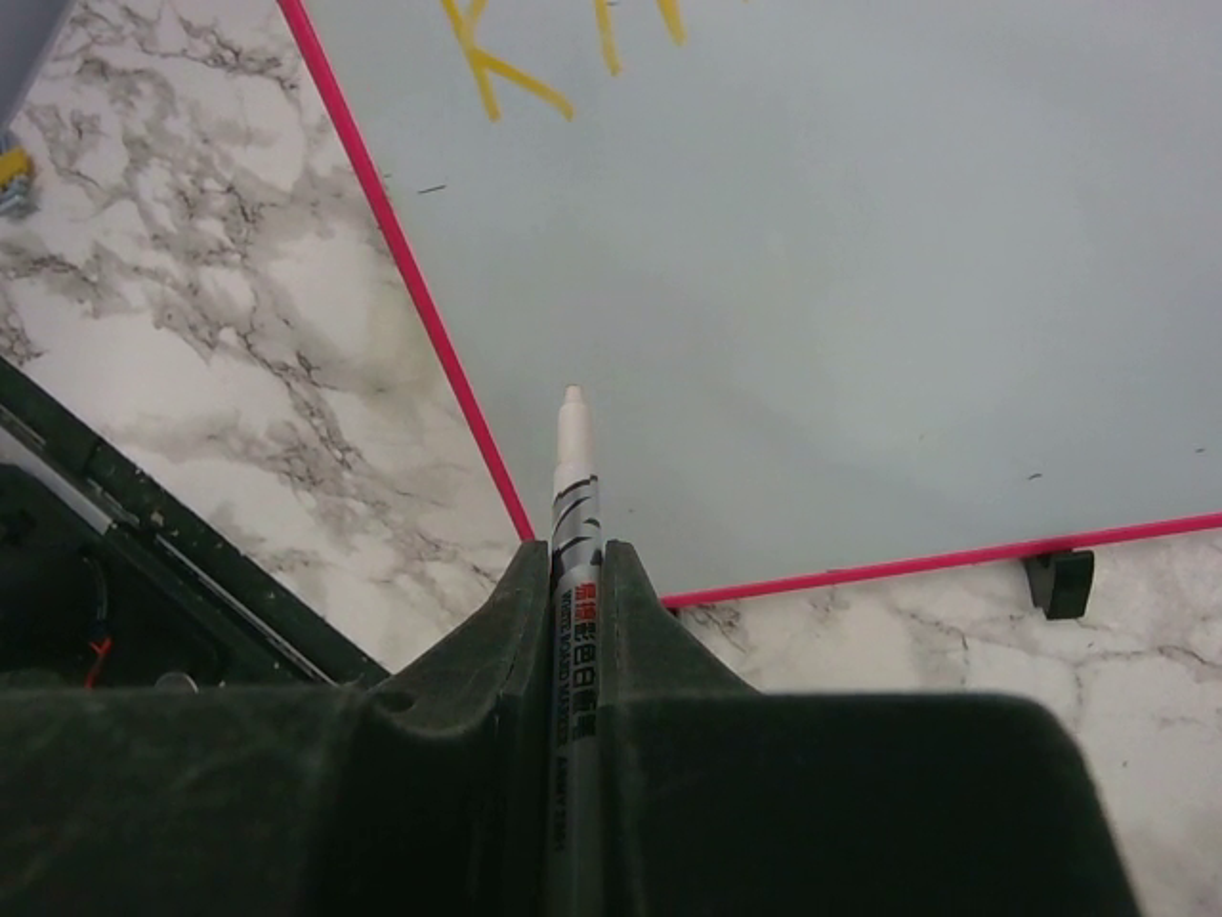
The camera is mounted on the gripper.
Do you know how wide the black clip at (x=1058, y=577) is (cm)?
2.2 cm

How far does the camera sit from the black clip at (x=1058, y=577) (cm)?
26.1 cm

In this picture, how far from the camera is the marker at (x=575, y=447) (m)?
0.165 m

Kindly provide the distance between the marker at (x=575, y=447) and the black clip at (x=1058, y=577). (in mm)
196 mm

